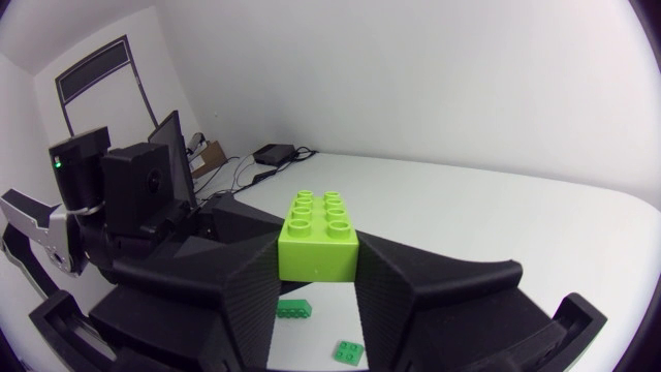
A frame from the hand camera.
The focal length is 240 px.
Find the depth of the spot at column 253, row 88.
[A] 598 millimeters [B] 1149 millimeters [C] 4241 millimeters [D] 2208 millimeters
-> [B]
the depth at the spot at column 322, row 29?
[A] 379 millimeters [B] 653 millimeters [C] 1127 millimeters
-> [B]
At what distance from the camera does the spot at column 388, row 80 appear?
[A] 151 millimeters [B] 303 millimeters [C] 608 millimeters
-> [C]
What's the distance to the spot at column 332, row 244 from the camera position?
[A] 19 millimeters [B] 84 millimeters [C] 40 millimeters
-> [B]
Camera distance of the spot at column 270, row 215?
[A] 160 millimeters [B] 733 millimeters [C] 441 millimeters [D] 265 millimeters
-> [A]
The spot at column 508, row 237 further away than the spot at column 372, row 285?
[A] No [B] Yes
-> [B]
